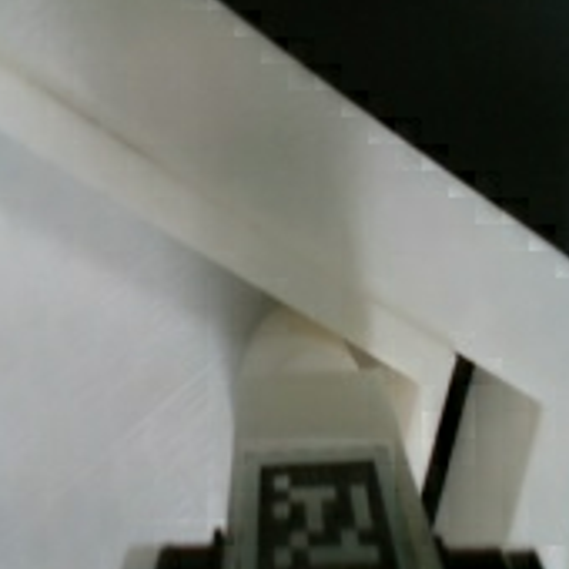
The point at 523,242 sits 12 cm from the camera.
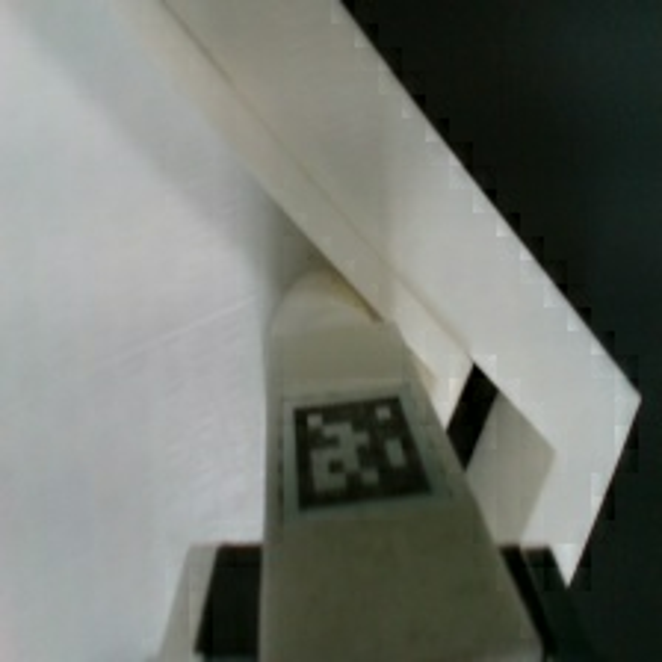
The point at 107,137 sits 12 cm from the camera.
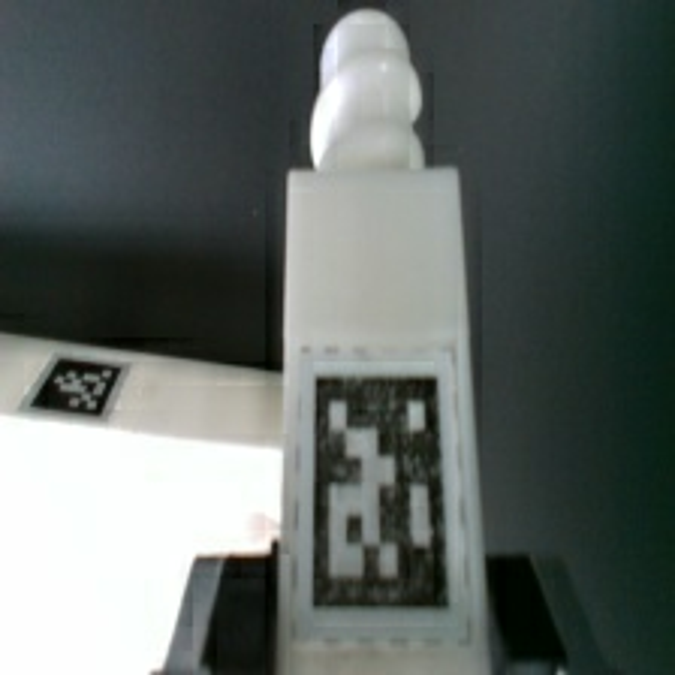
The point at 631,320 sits 18 cm from the camera.
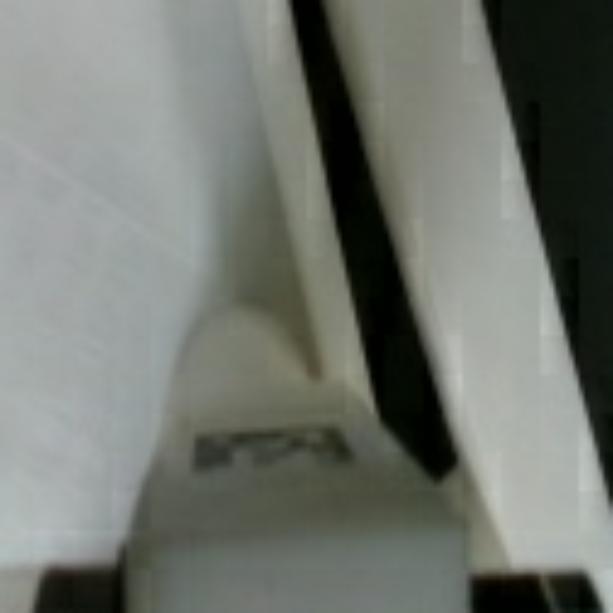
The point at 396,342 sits 17 cm from the camera.
